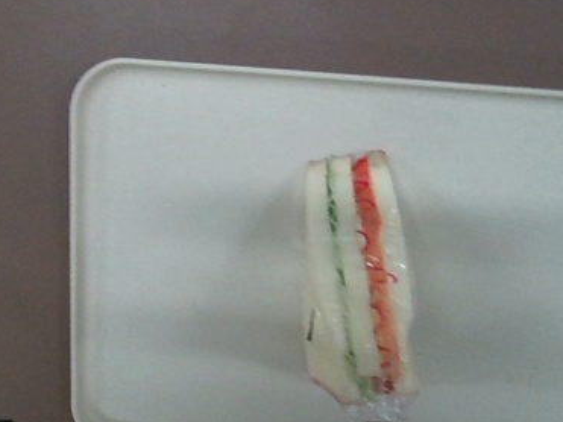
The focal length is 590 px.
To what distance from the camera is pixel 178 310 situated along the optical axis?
0.39 m

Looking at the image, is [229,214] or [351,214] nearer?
[351,214]

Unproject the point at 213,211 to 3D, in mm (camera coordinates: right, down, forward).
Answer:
(-44, 1, 376)

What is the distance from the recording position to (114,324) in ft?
1.28

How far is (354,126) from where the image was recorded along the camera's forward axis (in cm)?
36.6

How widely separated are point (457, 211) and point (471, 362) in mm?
103

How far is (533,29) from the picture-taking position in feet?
1.17

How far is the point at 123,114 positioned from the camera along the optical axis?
364mm

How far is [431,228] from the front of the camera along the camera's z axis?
37.8cm

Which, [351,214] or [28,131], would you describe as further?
[28,131]

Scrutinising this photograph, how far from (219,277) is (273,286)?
3.6cm

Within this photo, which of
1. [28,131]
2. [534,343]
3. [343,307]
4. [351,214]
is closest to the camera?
[343,307]

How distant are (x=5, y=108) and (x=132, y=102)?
0.271ft

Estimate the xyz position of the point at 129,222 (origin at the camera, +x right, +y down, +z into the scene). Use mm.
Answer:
(-99, 8, 378)

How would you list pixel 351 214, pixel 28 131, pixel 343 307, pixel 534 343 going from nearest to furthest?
pixel 343 307
pixel 351 214
pixel 28 131
pixel 534 343

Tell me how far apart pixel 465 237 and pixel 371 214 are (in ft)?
0.25

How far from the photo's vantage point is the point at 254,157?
0.37 metres

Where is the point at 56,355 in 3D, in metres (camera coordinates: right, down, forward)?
(-0.157, 0.102, 0.397)

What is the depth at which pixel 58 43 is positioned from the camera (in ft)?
1.17

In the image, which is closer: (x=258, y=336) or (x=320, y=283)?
(x=320, y=283)

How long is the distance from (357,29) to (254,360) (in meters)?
0.22

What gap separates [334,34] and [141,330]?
0.23m

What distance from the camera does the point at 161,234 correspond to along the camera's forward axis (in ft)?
1.25
